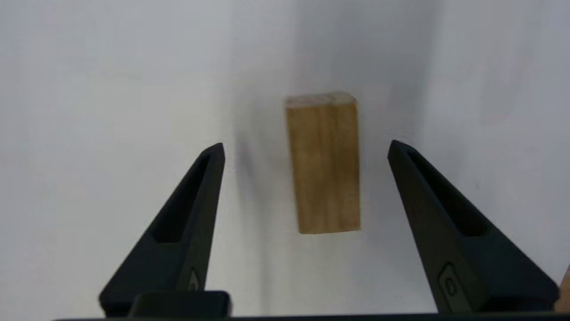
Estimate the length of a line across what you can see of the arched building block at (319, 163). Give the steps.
Real size ≈ 2.6 cm
Edges: (291, 166), (359, 160)
Size in pixels = √((359 − 291)² + (166 − 160)²) = 68 px
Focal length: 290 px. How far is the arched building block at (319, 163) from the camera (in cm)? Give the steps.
Distance from the camera = focal length × real size ÷ size in pixels = 290 × 2.6 ÷ 68 = 11.1 cm
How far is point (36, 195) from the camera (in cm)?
16.1
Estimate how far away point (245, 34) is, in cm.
12.6
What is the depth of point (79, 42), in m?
0.129
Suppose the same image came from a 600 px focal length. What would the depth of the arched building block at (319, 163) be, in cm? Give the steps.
Distance from the camera = focal length × real size ÷ size in pixels = 600 × 2.6 ÷ 68 = 22.9 cm
